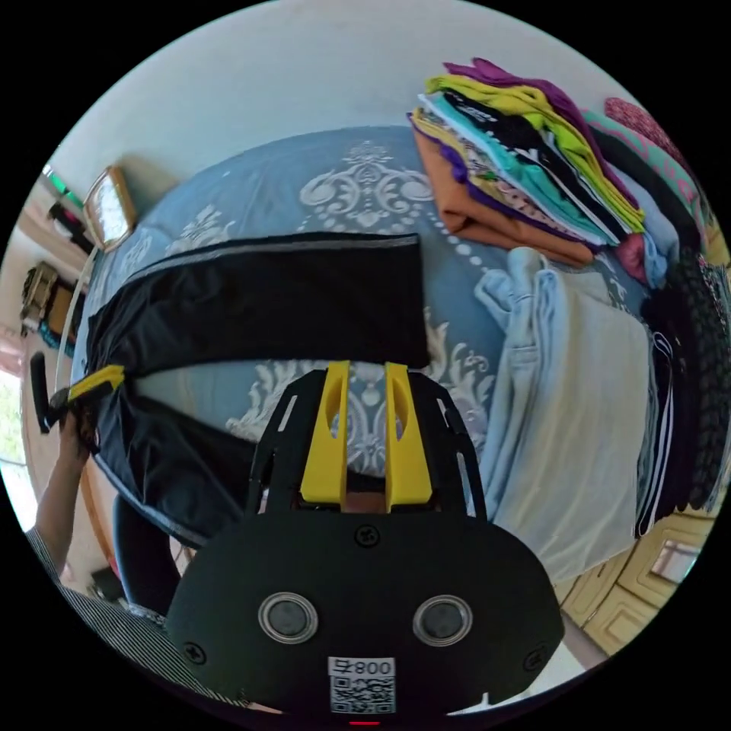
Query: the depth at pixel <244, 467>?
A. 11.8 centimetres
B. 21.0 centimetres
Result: B.
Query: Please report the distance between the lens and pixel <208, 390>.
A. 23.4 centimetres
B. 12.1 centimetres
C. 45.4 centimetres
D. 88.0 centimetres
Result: A.
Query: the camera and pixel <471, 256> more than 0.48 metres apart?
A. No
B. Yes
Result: A.
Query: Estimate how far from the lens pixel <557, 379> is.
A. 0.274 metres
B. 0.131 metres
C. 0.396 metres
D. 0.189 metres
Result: B.
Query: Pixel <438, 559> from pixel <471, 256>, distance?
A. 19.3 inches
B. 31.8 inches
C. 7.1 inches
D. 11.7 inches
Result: D.
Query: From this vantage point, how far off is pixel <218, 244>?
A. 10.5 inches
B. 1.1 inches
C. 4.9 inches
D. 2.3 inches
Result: A.
